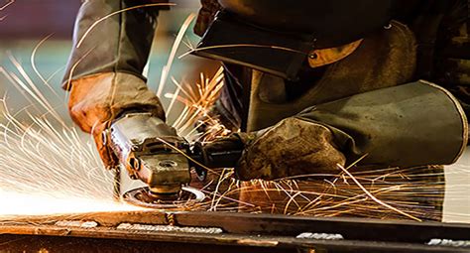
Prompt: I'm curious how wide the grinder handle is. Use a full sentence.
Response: To fit around the grinder handle, the fingers should spread 0.04 m.

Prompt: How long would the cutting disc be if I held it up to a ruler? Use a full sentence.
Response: Lengthwise, the cutting disc comes in at around 0.12 m.

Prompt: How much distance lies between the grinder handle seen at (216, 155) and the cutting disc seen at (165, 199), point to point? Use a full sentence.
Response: The distance separating the grinder handle seen at (216, 155) and the cutting disc seen at (165, 199) is roughly 0.12 m.

